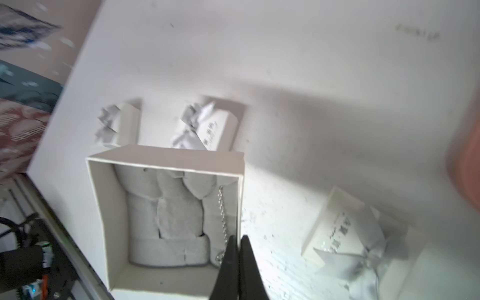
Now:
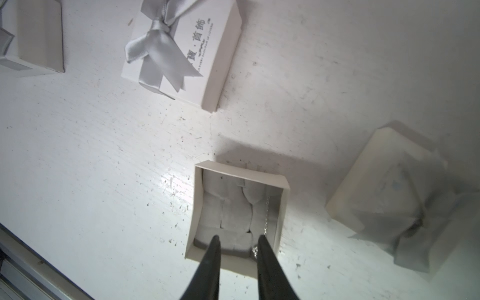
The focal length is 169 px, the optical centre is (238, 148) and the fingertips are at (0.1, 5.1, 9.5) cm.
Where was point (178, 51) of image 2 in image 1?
[199, 141]
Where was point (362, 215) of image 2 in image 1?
[323, 254]
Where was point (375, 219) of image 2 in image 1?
[331, 258]
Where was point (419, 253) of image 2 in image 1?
[367, 289]
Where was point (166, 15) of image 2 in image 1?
[193, 121]
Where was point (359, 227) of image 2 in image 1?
[321, 264]
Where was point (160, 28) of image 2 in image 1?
[189, 129]
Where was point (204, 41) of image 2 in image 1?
[212, 134]
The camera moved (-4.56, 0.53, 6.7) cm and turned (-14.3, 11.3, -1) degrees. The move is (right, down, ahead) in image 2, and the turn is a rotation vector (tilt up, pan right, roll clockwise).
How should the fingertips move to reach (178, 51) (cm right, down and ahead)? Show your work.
In image 1: (199, 141)
Lens distortion: small, but non-square pixels can throw off triangulation
Estimated depth: about 12.4 cm
Right of the camera: about -4.4 cm
Down from the camera: about -6.6 cm
From the fingertips = (right, down, depth) - fingertips = (-4.4, -6.6, 12.4) - (0.1, 5.1, 9.5) = (-4.5, -11.7, 2.9) cm
Between the fingers? no
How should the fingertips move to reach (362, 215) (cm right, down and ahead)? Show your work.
In image 1: (323, 254)
Lens distortion: small
Corrected for the turn = (323, 254) rotated by (14.3, -11.3, 1) degrees = (277, 198)
Parallax in x = 277 - 362 = -85 px
Pixels from centre = 277 - 238 = 39 px
Depth = (focal length * move right - pixels from centre * move ahead) / parallax = (169 * (-4.56) - 39 * 6.7) / (-85) = (-770.64 - 261.3) / (-85) = -1031.94 / (-85) = 12.1 cm
Right of the camera: about 8.9 cm
Down from the camera: about 4.5 cm
From the fingertips = (right, down, depth) - fingertips = (8.9, 4.5, 12.1) - (0.1, 5.1, 9.5) = (8.8, -0.6, 2.6) cm
Between the fingers? no
